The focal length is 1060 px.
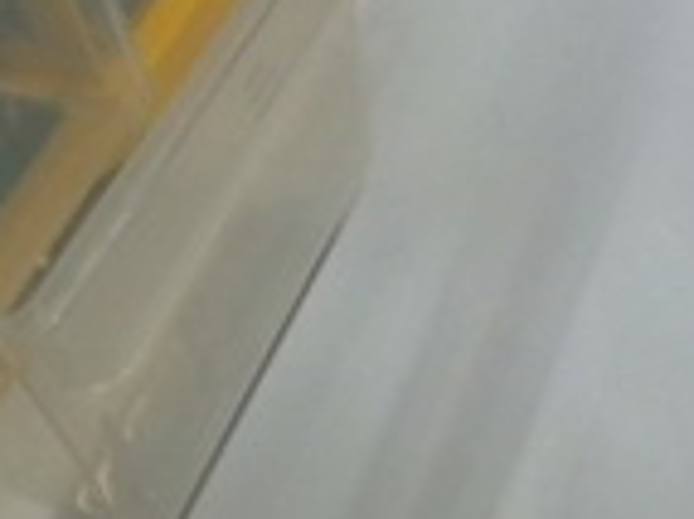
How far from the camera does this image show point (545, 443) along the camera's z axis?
9.22 inches

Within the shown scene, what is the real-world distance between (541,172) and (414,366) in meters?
0.068

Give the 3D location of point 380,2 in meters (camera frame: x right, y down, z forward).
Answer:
(0.010, -0.080, 0.335)

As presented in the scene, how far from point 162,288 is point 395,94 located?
0.524 feet

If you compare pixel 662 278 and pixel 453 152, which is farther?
pixel 453 152

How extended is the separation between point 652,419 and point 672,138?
3.35 inches

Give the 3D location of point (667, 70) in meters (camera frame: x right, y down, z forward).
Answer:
(0.088, -0.052, 0.299)

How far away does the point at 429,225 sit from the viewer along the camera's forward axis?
0.277 m

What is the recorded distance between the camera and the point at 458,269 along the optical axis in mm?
267

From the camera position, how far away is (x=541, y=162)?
28.5 centimetres

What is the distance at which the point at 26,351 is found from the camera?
0.483 feet

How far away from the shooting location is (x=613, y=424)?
0.235m

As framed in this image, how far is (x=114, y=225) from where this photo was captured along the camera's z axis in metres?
0.153

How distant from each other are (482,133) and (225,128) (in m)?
0.135

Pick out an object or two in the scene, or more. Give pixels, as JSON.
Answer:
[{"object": "open clear drawer", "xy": [65, 206]}]

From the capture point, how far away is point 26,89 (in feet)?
0.803

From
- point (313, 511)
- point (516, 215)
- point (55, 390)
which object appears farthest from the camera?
point (516, 215)
